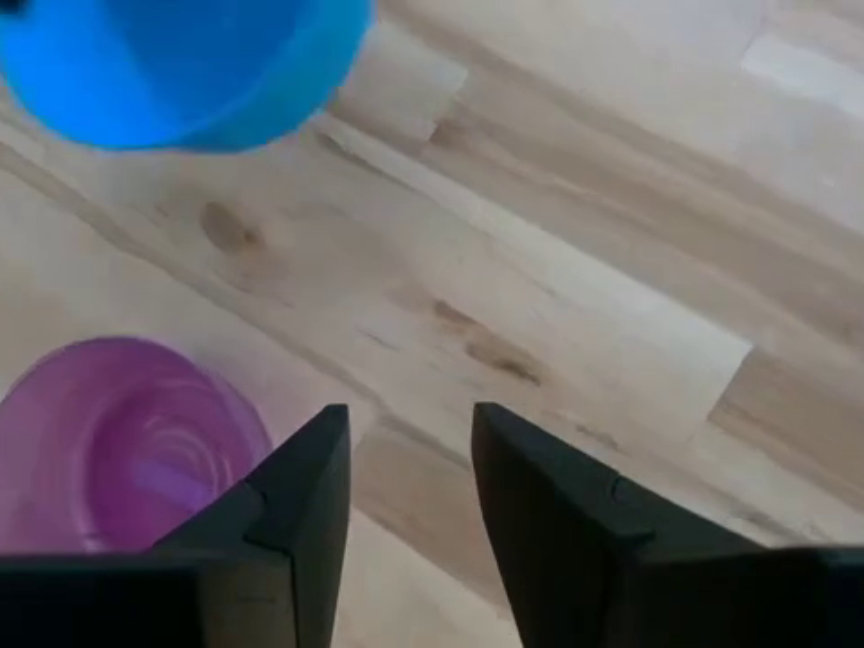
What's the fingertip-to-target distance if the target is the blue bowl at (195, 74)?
Roughly 0.140 meters.
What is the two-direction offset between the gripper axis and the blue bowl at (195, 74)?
Left 0.064 meters, up 0.065 meters.
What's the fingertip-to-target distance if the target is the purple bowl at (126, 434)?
Roughly 0.193 meters.
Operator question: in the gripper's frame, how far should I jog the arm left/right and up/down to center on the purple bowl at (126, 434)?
Left 0.116 meters, down 0.081 meters.
